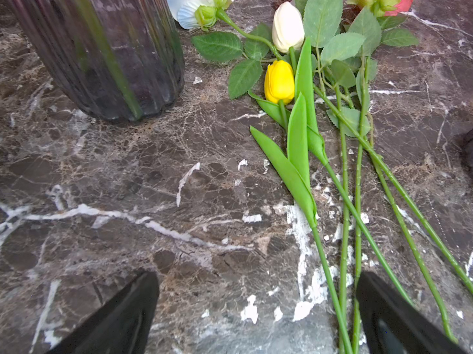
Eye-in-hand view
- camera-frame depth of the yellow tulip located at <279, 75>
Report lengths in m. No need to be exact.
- Estimated at 0.23 m.
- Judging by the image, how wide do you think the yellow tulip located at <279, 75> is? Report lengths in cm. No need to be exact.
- Roughly 3 cm.
